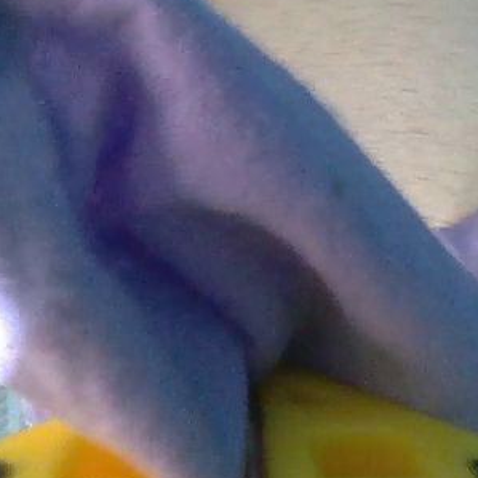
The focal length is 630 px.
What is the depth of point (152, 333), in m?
0.064
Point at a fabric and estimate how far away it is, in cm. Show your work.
Location: (58, 162)
Edges: (103, 439), (306, 90)
Apparent span = √((306 - 103)² + (439 - 90)²) = 404 px
Real span ≈ 4.3 cm
Depth = focal length × real span / apparent span = 630 × 4.3 / 404 = 6.7 cm
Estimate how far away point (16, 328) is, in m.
0.055
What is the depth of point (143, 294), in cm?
6.6
